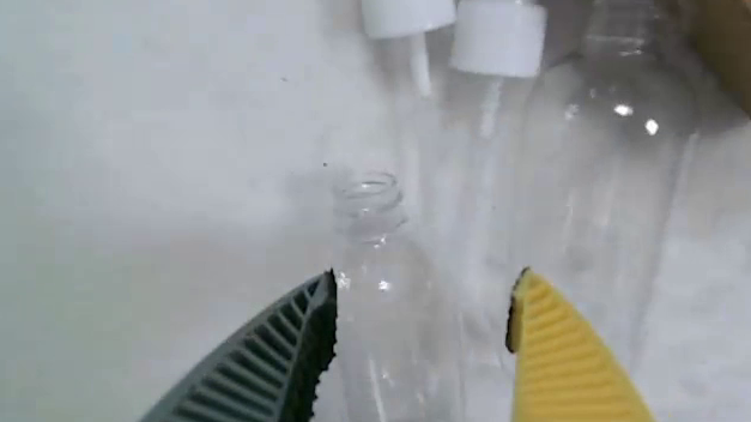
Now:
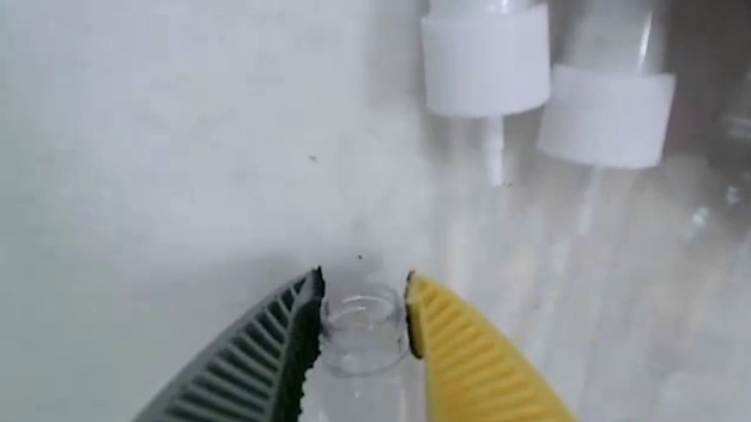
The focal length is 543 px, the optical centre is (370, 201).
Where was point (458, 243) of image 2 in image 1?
[402, 152]
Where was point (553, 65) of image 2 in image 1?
out of view
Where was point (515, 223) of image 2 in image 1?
[446, 133]
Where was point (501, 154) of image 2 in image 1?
[428, 74]
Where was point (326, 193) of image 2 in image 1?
[294, 112]
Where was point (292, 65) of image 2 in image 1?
[260, 7]
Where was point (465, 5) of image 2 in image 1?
out of view
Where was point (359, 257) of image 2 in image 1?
[325, 166]
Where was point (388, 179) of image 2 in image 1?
[342, 99]
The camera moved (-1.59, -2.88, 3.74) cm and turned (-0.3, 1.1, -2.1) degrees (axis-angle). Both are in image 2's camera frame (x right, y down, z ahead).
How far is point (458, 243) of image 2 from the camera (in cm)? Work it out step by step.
In image 1: (402, 152)
Lens distortion: small
Corrected for the turn = (402, 152) rotated by (0.3, -1.1, 2.1) degrees = (393, 150)
Disparity in y = 150 − 243 = -93 px
Pixels from centre = 150 − 201 = -51 px
Depth = (focal length × move down − pixels from centre × move ahead) ÷ disparity = (543 × (-2.88) − (-51) × 3.74) ÷ (-93) = (-1563.84 − (-190.74)) ÷ (-93) = -1373.1 ÷ (-93) = 14.8 cm
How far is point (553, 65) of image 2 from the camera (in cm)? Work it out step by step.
In image 1: out of view, so can't triangulate
Depth ≈ 12.4 cm
